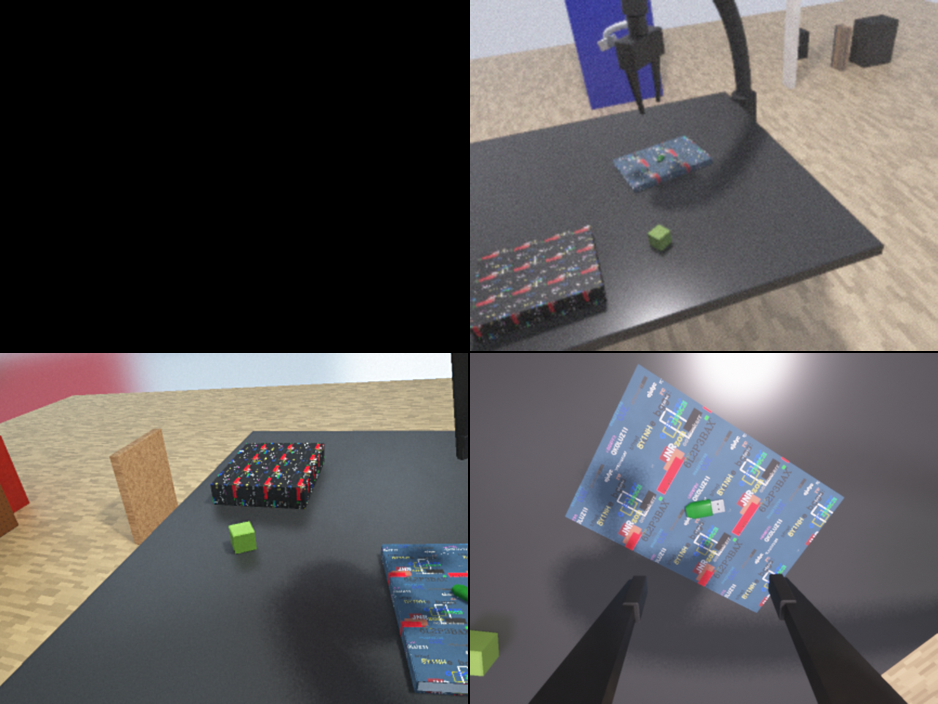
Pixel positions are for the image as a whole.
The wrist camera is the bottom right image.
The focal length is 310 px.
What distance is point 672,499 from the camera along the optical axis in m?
0.303

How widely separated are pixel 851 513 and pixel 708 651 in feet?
0.763

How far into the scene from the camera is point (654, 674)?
0.397 metres

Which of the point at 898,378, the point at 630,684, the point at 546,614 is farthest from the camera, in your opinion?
the point at 630,684

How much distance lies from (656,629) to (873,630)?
267mm

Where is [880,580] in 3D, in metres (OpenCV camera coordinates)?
(0.205, 0.061, 0.365)

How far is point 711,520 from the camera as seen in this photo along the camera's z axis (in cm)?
31.2

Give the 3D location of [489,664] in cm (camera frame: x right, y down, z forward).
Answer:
(-24.2, 15.4, 35.5)

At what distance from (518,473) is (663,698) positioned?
0.322 metres

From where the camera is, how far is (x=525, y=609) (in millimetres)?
356

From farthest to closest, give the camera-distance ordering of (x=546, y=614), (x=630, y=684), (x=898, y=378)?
(x=630, y=684), (x=546, y=614), (x=898, y=378)

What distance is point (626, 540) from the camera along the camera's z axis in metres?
0.315

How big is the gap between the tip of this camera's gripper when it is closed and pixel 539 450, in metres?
0.231

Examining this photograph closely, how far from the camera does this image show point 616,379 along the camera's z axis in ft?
0.916

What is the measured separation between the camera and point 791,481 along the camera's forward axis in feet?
0.990

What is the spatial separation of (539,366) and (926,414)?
1.179ft

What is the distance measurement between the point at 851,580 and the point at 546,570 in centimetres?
34.3

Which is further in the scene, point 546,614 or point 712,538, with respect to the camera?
point 546,614

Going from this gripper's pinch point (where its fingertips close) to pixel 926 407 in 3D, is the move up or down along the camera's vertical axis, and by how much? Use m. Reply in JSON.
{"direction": "up", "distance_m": 0.143}

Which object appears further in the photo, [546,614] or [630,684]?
[630,684]

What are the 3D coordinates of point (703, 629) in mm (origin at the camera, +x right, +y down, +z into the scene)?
(-1, 121, 377)

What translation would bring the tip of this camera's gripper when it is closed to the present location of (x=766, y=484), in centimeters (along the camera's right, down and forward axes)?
(5.8, -7.1, 14.0)

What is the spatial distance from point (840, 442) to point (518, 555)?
350mm

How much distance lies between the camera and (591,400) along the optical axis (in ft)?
0.933

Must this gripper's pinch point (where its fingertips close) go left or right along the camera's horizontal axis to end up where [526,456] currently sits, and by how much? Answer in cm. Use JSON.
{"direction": "left", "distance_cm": 17.0}

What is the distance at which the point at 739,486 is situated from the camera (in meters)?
0.301

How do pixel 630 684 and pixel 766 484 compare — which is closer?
pixel 766 484
